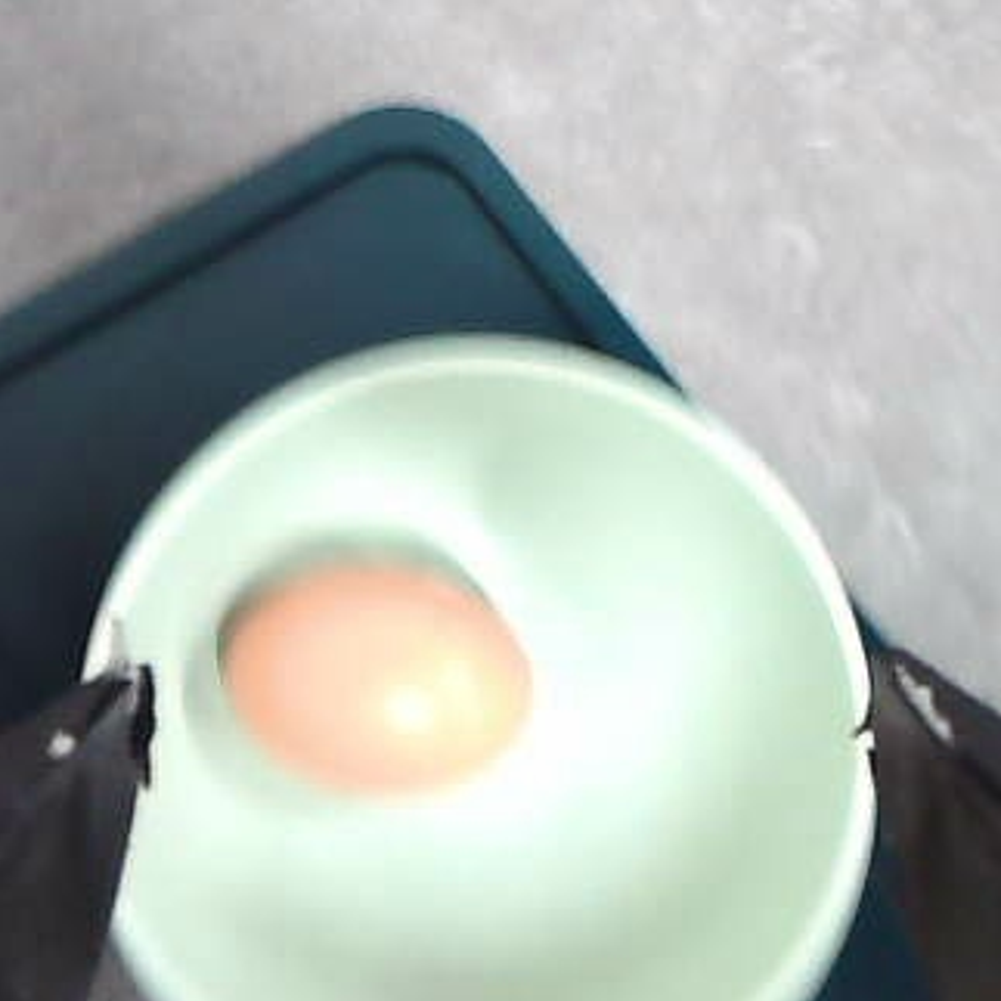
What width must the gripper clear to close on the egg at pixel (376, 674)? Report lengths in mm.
61 millimeters.
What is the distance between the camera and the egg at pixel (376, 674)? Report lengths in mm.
281 millimeters.
